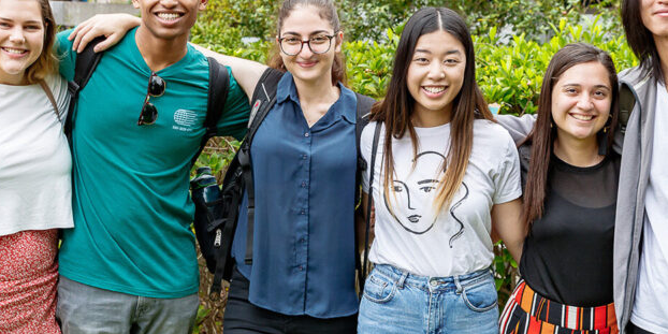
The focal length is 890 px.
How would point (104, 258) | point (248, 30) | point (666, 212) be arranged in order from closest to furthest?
point (666, 212) < point (104, 258) < point (248, 30)

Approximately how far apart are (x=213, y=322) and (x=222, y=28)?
674 centimetres

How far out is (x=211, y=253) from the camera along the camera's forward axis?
3279mm

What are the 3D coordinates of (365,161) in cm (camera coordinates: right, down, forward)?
(11, -2, 302)

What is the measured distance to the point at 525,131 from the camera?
3124mm

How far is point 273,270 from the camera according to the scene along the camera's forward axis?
3017 mm

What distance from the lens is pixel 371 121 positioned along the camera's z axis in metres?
3.08

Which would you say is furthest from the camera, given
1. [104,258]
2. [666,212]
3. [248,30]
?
[248,30]

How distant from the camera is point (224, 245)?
321 centimetres

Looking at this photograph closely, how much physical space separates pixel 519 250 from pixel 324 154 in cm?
73

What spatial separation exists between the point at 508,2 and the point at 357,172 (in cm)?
690

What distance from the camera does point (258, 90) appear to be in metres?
3.20

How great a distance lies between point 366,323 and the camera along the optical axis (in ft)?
9.48

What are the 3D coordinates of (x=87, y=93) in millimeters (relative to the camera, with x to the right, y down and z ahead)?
(-874, -260, 3201)

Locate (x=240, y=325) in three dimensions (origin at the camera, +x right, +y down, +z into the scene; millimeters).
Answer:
(-319, 541, 3078)

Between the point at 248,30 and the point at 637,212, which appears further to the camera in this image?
the point at 248,30

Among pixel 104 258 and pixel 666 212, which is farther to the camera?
pixel 104 258

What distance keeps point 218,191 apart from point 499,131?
110cm

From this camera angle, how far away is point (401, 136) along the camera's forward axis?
2982mm

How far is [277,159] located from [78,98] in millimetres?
782

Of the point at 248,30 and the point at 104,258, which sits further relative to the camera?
the point at 248,30

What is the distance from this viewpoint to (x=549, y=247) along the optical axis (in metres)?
2.85

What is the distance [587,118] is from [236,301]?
133 centimetres
